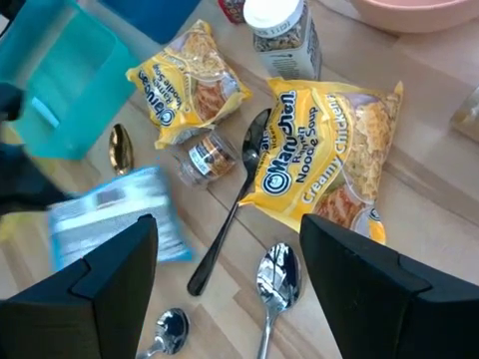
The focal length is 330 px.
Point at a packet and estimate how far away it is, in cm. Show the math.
Location: (195, 91)
Edge pixels: (149, 109), (224, 62)
Span in the image = √((224 - 149)² + (109 - 62)²) = 89 px
True span ≈ 10.0 cm
Distance = focal length · true span / span in the image = 330 · 10.0 / 89 = 37.1 cm
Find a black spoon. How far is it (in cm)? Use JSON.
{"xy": [198, 283], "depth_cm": 33.5}
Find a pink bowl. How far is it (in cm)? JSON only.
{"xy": [397, 15], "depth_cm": 24.1}
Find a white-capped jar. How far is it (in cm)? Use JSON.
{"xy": [279, 21], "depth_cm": 23.9}
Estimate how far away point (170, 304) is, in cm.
34.8
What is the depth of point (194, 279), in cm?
33.8
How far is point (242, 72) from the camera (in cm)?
37.1
